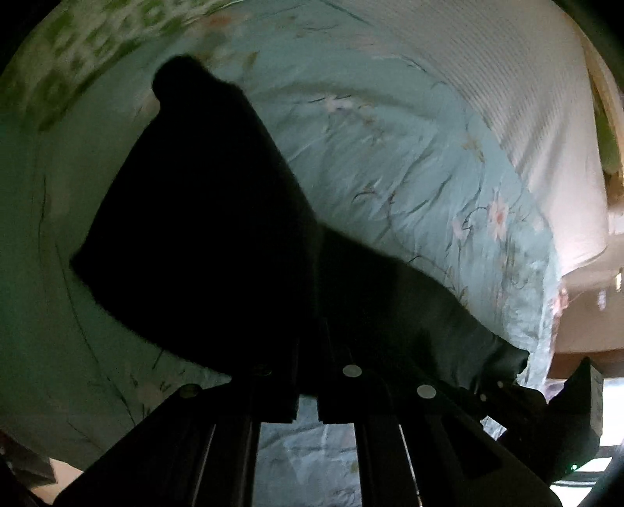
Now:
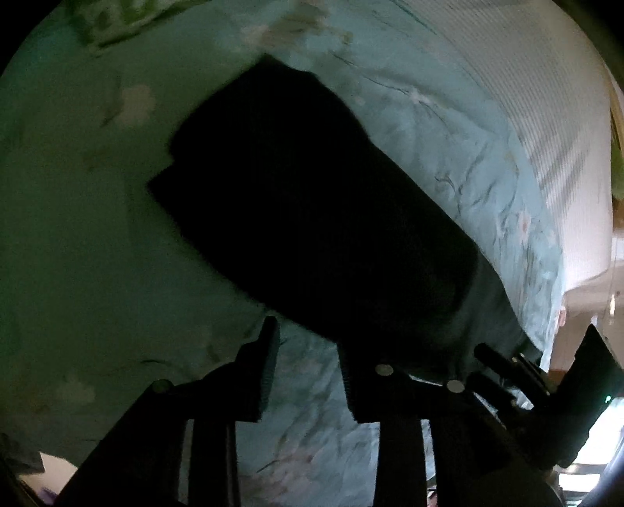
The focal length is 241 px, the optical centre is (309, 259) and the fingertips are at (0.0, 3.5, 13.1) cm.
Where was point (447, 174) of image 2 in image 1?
[370, 184]
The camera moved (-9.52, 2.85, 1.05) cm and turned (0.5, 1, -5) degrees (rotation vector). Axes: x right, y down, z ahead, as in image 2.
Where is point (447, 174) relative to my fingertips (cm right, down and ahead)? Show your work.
Match in image 1: (370, 184)
Lens distortion: too large to triangulate
Estimated depth ≈ 24.2 cm
Right of the camera ≈ 16.7 cm
Down from the camera ≈ -10.3 cm
Offset = (right, down, depth) - fingertips = (16.7, -10.3, 24.2) - (0.0, 3.5, 13.1) = (16.7, -13.8, 11.1) cm
Would closing now pinch that exact spot? no
